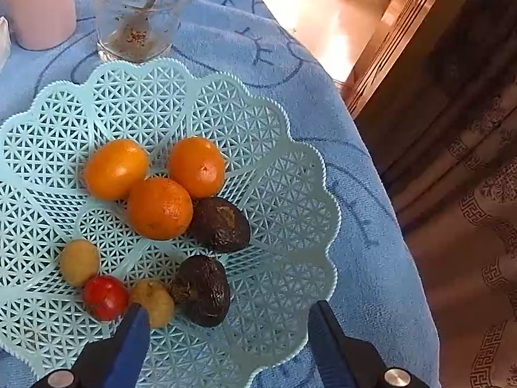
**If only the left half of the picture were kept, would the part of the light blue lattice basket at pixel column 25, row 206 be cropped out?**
no

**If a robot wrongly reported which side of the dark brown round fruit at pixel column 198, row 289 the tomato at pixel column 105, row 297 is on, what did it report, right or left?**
right

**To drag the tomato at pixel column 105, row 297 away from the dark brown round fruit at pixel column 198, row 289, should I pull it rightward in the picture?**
no

